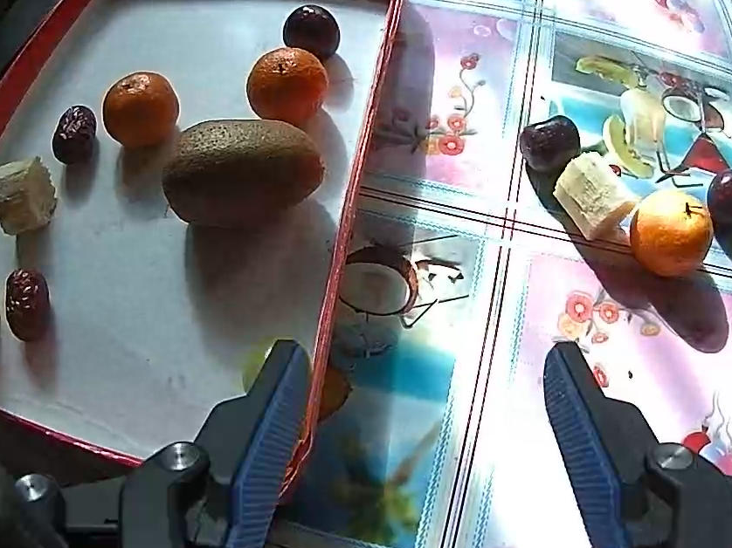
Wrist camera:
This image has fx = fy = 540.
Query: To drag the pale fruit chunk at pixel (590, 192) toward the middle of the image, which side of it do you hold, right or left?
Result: left
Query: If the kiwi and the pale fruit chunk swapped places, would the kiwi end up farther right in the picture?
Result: yes
